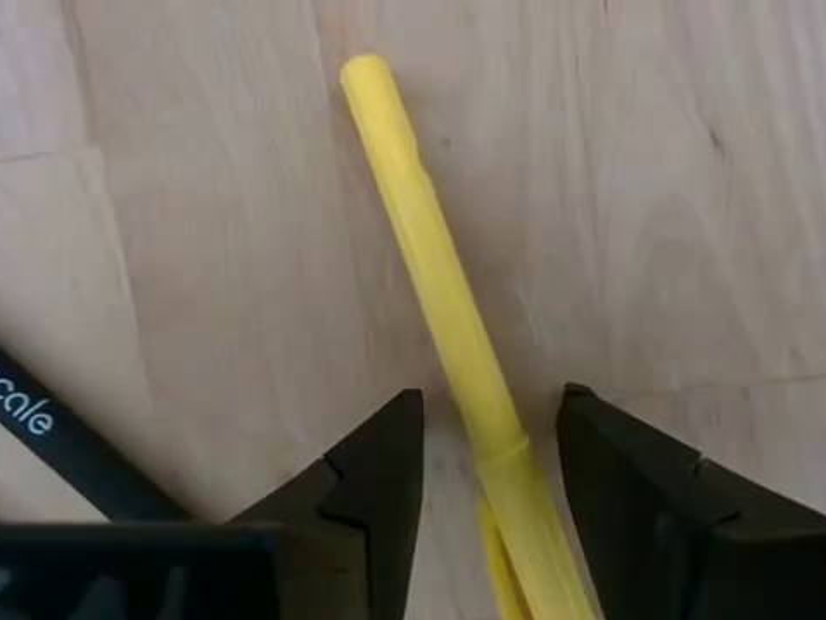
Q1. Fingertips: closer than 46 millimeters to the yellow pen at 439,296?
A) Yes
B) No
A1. A) Yes

